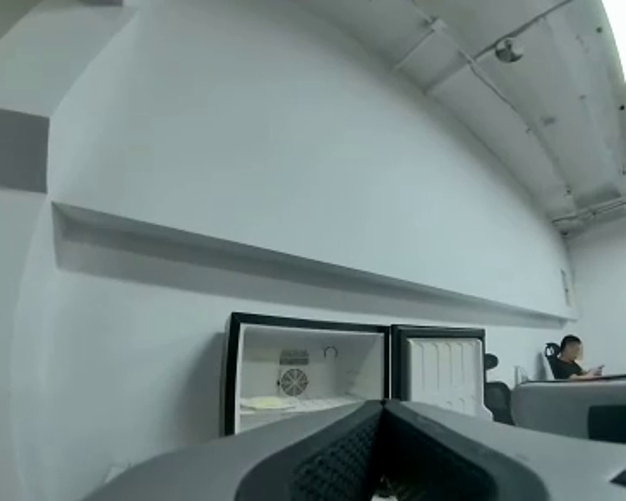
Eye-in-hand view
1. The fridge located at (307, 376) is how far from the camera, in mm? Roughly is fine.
In camera coordinates, the fridge located at (307, 376) has a depth of 742 mm.
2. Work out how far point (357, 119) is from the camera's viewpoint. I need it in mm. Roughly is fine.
The scene depth at point (357, 119) is 1236 mm.
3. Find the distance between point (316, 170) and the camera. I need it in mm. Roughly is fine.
The camera's distance to point (316, 170) comes out to 1021 mm.
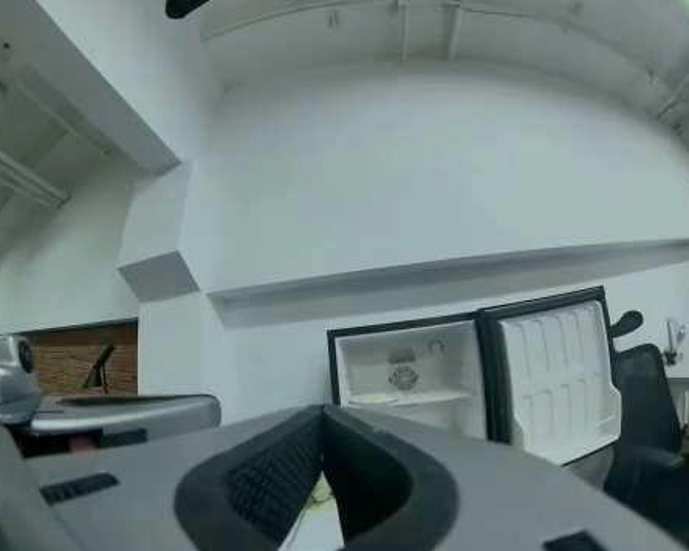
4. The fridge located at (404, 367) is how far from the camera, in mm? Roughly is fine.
In camera coordinates, the fridge located at (404, 367) has a depth of 740 mm.
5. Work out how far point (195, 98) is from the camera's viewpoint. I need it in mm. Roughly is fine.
The scene depth at point (195, 98) is 1022 mm.
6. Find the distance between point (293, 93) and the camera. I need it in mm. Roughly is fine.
The camera's distance to point (293, 93) comes out to 1263 mm.
